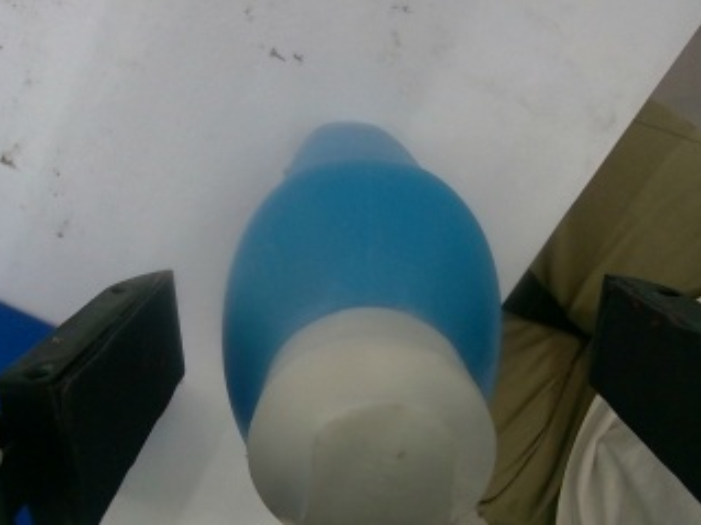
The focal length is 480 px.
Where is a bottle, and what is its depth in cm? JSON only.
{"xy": [363, 310], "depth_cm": 5.7}
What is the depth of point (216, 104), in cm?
23.3
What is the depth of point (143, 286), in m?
0.088
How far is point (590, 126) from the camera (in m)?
0.237
